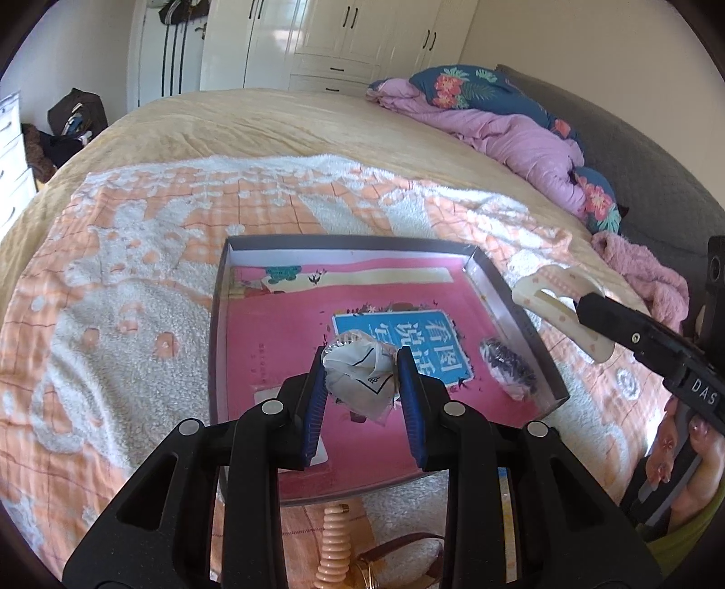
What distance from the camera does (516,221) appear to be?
527 mm

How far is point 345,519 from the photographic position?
0.13 m

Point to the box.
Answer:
[512,308]

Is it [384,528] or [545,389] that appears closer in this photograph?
[384,528]

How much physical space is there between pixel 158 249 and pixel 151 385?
0.535 ft

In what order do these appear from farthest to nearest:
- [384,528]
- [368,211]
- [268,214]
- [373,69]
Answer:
[373,69] → [368,211] → [268,214] → [384,528]

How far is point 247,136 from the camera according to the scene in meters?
0.54

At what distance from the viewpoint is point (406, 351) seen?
0.11 metres

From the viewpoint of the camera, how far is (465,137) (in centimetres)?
110.6

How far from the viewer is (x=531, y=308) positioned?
0.476 feet

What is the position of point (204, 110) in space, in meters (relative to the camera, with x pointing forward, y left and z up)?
(0.703, 0.547, 0.619)

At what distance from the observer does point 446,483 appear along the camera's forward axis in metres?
0.17

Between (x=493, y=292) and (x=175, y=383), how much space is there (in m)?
0.34

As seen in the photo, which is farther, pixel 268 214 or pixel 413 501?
pixel 268 214

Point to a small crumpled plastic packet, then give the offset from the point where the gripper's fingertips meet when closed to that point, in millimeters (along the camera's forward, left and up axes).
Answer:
(358, 376), offset (-31, 1, 3)

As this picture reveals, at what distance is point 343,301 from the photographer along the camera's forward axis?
26.5 centimetres

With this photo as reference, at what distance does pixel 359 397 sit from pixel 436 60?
3006 millimetres

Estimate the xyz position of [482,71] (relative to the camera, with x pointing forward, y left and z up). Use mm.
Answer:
(956, -589, 1064)

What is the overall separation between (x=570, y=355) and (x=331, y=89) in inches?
102.54
